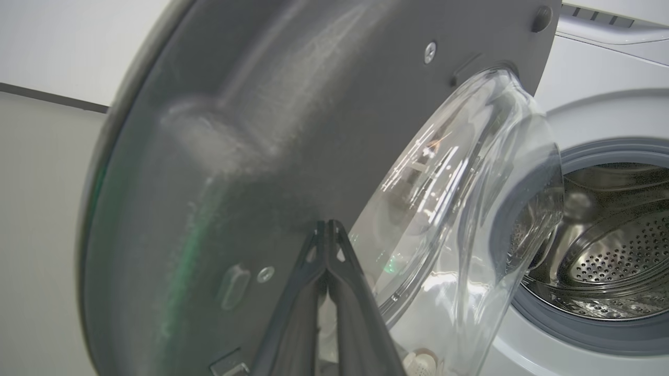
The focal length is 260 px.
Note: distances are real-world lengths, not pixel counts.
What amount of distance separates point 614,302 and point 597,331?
2.07 inches

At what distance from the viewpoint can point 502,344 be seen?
0.44 m

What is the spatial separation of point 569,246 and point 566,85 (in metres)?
0.27

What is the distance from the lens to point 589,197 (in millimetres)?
366

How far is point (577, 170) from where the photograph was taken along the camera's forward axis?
343 millimetres

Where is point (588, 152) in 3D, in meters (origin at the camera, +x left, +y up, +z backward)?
(-0.341, 0.041, -0.330)

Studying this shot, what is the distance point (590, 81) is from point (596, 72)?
0.01 m

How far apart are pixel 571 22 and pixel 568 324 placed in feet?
1.45

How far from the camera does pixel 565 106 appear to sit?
0.33 m

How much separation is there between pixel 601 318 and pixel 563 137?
28.8 centimetres

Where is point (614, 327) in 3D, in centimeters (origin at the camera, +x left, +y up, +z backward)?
(-42.1, -21.6, -35.8)

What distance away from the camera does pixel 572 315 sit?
387 mm

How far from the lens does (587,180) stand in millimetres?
349

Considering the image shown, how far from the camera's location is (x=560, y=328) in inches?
15.46

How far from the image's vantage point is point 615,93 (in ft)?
0.98

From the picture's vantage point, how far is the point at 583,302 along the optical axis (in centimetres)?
39.2

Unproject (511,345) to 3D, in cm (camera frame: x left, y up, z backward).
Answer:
(-31.0, -28.3, -43.3)
